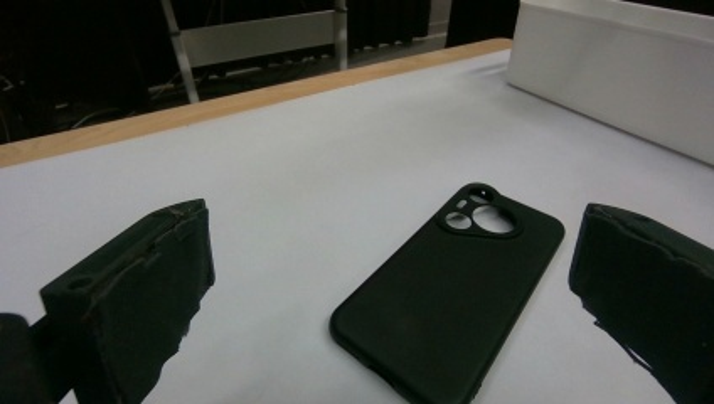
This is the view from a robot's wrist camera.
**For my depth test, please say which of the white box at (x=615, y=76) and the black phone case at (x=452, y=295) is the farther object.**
The white box.

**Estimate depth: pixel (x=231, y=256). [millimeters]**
235 millimeters.

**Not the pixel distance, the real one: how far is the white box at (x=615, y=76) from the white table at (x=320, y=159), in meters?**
0.295 meters.

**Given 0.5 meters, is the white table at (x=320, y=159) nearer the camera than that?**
Yep.

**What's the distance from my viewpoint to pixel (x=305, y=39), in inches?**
69.8 inches.

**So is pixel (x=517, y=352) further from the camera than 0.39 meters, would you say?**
Nope.

